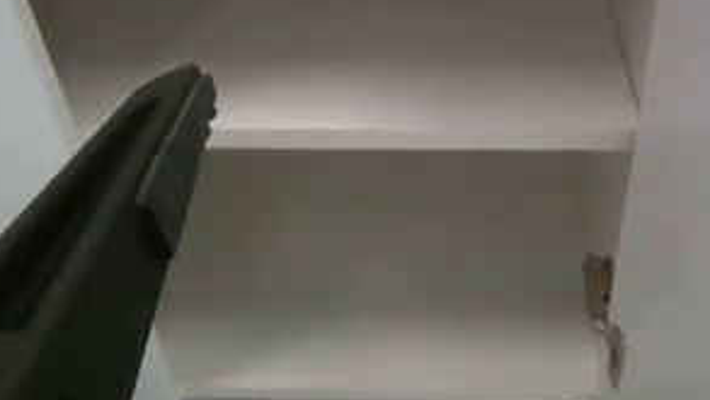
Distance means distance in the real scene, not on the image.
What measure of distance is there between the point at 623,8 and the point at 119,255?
0.504 meters

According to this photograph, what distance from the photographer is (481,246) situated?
77.5 centimetres

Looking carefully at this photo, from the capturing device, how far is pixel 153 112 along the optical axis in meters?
0.114

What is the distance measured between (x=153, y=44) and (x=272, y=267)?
0.876 feet

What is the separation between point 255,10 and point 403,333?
31.2 centimetres

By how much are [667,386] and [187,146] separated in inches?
17.67

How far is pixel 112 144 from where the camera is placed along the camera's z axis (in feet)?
0.354

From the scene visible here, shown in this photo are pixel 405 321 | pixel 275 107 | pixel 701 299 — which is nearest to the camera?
pixel 701 299

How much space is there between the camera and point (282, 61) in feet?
1.893

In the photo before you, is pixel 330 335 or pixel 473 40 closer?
pixel 473 40

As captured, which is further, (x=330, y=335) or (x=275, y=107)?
(x=330, y=335)

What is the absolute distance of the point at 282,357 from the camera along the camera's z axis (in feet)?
2.418

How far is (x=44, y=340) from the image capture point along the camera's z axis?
0.265ft

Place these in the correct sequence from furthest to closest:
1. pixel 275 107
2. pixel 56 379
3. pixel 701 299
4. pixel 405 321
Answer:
1. pixel 405 321
2. pixel 275 107
3. pixel 701 299
4. pixel 56 379

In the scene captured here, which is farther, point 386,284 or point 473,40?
point 386,284

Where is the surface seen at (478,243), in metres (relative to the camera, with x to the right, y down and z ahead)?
(0.121, 0.043, 0.777)

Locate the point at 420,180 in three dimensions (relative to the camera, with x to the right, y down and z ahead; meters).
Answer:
(0.069, -0.020, 0.834)

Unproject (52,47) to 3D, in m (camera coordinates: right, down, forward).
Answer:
(-0.229, -0.118, 0.632)

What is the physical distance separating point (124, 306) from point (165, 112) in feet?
0.092

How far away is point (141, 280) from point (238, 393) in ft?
2.115

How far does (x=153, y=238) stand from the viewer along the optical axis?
4.25 inches

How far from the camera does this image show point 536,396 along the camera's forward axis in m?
0.679

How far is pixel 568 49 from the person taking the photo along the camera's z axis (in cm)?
55.6
